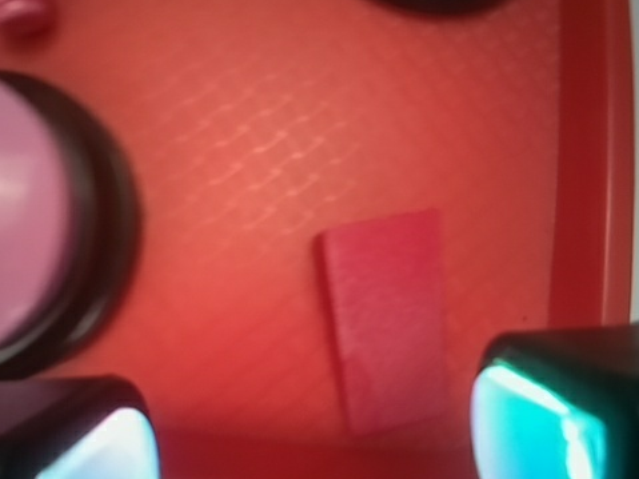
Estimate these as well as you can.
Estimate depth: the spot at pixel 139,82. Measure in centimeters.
The spot at pixel 139,82 sits about 13.2 centimeters away.

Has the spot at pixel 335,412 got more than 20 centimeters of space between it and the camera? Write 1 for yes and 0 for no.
0

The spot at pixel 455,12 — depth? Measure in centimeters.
I'd estimate 14.7 centimeters.

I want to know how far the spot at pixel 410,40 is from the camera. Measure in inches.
I'd say 5.7 inches.

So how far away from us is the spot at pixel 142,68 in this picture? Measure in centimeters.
The depth is 13.3 centimeters.

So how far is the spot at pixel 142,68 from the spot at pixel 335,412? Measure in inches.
Approximately 4.7 inches.

